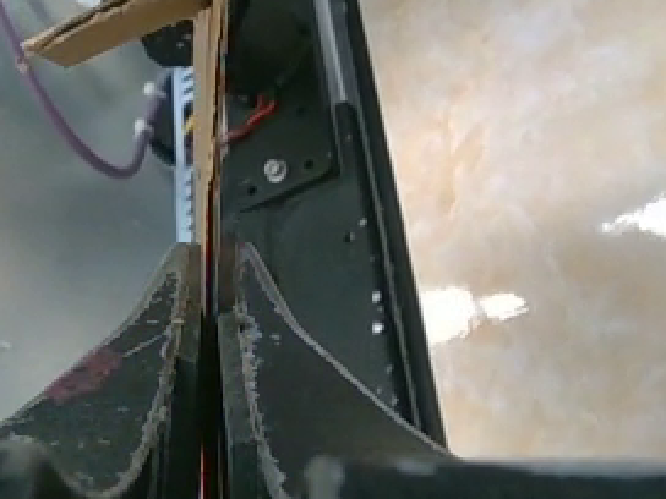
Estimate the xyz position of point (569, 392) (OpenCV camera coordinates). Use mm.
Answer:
(101, 61, 437)

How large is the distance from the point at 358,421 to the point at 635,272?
0.377 metres

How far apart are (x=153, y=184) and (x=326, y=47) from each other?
148 millimetres

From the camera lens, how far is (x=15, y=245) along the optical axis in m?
0.686

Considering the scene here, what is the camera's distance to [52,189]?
2.249 ft

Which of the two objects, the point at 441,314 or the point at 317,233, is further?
the point at 317,233

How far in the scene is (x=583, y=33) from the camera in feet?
1.624

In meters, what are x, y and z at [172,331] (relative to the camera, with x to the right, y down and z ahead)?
(-0.018, 0.009, 0.105)

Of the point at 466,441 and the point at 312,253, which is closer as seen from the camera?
the point at 466,441

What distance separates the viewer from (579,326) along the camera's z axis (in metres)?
0.444

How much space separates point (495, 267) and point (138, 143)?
27.4cm

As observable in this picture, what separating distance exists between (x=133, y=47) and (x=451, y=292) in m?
0.340

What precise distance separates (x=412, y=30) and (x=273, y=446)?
1.659 feet

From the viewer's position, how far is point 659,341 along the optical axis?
0.423 metres

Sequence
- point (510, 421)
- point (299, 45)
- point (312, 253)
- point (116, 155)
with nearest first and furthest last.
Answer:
point (510, 421)
point (312, 253)
point (299, 45)
point (116, 155)

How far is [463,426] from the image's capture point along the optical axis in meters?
0.458

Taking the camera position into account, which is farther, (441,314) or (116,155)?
(116,155)

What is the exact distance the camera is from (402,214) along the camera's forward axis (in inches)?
20.37

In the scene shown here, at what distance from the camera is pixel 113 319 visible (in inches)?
23.72

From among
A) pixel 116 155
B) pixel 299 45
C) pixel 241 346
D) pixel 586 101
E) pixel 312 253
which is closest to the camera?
pixel 241 346

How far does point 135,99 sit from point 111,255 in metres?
0.121

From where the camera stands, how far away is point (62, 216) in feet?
2.195

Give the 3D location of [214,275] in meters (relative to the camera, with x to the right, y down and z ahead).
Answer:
(-0.016, 0.003, 0.126)
